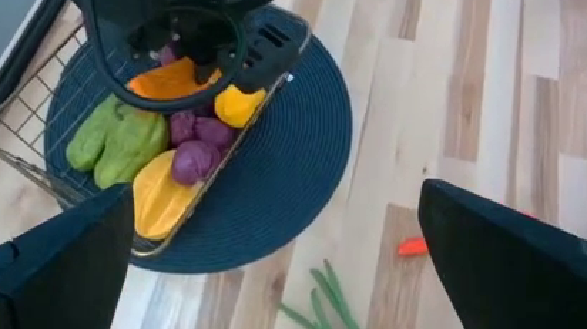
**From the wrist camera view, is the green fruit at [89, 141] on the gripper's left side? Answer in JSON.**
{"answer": true}

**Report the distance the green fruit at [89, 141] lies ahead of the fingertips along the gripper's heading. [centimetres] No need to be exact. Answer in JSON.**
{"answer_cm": 39}

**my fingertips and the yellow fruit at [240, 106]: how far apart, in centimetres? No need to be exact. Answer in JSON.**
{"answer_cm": 37}

